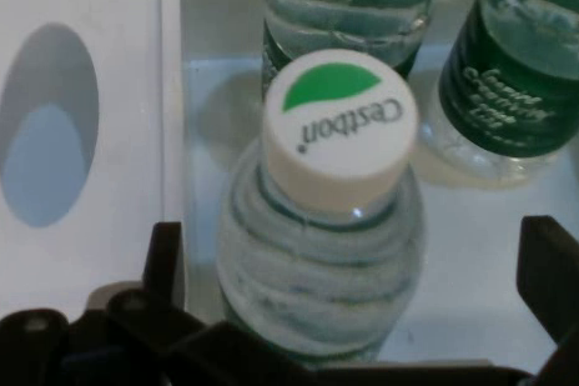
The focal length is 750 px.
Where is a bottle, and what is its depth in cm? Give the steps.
Position in the image: (321, 240)
Endpoints: (223, 208), (422, 208)
Size in pixels = 422 − 223 = 199 px
Real size ≈ 5.0 cm
Distance from the camera = focal length × real size ÷ size in pixels = 750 × 5.0 ÷ 199 = 18.8 cm
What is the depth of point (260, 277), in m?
0.192
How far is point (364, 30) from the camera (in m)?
0.252
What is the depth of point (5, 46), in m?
0.308
